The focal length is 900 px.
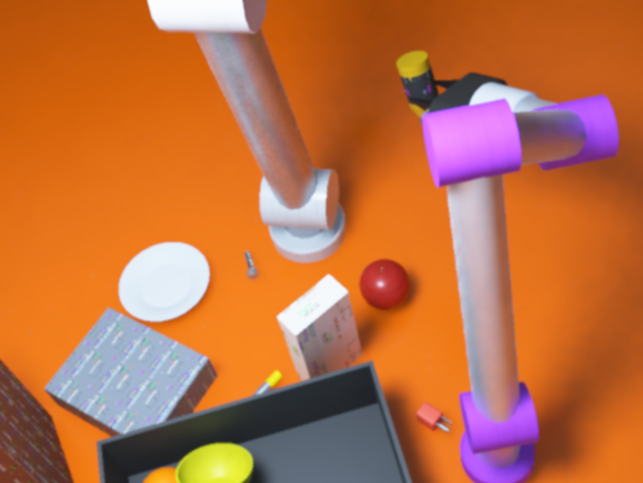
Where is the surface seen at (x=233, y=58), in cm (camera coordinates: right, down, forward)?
(-10.1, -20.9, 102.6)

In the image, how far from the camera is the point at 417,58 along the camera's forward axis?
1204mm

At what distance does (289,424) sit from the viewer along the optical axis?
4.236 feet

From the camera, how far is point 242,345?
1396 mm

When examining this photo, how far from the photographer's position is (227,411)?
1.216m

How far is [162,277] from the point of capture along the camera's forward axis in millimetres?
1486

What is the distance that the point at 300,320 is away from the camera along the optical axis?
1194 millimetres

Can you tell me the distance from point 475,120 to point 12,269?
978mm

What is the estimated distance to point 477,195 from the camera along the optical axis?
0.893 meters

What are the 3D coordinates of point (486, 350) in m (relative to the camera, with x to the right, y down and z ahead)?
(0.185, 0.122, 1.026)

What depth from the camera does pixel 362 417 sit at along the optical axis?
1.298 metres

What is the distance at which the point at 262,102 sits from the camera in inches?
43.99

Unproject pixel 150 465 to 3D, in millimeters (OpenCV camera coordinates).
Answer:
(-240, 314, 1286)
